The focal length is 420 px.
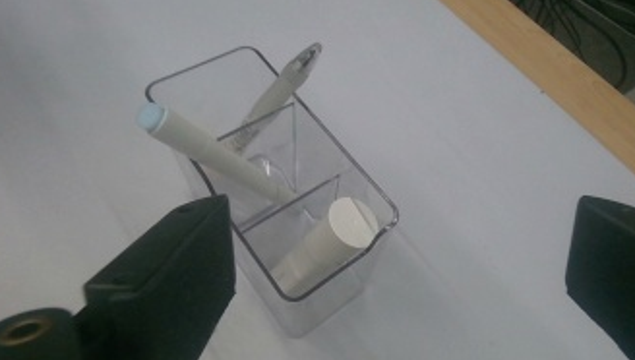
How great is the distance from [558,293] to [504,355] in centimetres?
6.3

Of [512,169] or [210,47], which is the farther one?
[210,47]

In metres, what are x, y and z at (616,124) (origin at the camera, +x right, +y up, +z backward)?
(0.288, 0.053, -0.381)

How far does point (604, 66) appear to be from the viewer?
140.3 centimetres

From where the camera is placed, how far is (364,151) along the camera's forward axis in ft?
1.07

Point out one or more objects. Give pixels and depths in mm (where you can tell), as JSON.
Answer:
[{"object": "holder", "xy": [332, 306]}, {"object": "pen", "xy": [281, 90], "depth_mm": 210}, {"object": "cylinder", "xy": [332, 239], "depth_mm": 197}]

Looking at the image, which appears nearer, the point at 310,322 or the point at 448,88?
the point at 310,322

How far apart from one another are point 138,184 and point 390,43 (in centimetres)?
24.9

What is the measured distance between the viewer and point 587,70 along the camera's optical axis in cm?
41.9

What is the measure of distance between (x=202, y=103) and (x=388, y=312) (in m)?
0.17

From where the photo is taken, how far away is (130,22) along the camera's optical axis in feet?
1.26

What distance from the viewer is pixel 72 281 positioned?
0.27 metres

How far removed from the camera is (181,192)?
11.83 inches

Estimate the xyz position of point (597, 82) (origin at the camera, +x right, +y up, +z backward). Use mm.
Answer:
(289, 101, -411)

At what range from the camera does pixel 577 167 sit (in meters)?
0.33

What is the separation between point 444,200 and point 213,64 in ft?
0.61

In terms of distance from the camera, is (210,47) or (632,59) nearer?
(210,47)

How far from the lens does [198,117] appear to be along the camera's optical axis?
0.802ft
